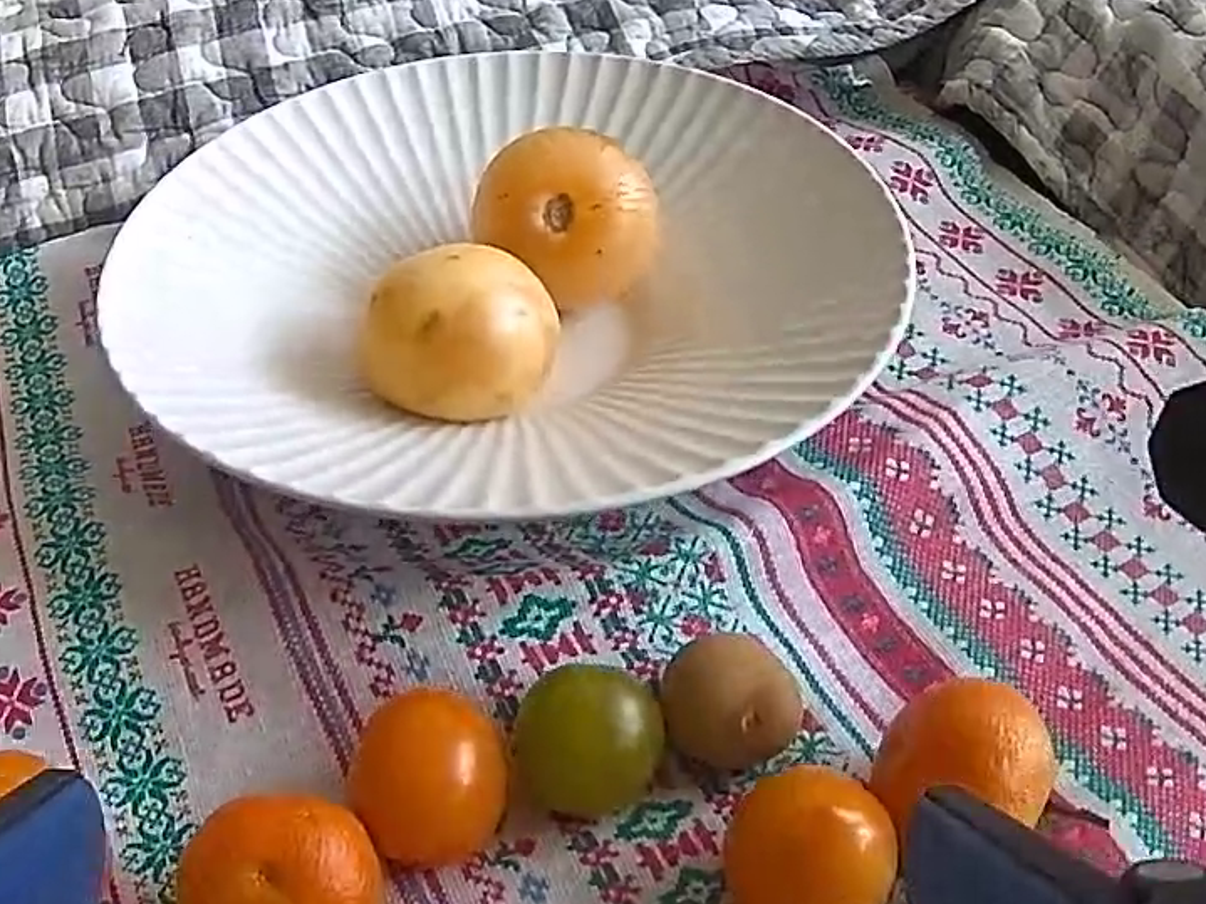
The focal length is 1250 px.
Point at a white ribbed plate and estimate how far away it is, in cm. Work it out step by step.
Position in the image: (208, 396)
Endpoints: (97, 328), (913, 247)
Size in the image = √((913 - 97)² + (328 - 247)²) = 820 px
True size ≈ 20.9 cm
Distance from the camera = focal length · true size / size in the image = 1250 · 20.9 / 820 = 31.9 cm
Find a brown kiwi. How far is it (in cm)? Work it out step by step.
Position in the image: (728, 701)
Endpoints: (672, 752), (778, 661)
Size in the image = √((778 - 672)² + (752 - 661)²) = 140 px
True size ≈ 2.8 cm
Distance from the camera = focal length · true size / size in the image = 1250 · 2.8 / 140 = 25.0 cm
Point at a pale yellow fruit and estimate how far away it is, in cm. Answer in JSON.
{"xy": [460, 358], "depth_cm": 29.8}
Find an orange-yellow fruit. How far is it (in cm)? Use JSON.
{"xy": [564, 220], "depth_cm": 33.0}
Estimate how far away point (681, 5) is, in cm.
42.1
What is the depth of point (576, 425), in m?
0.307
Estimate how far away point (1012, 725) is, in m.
0.215
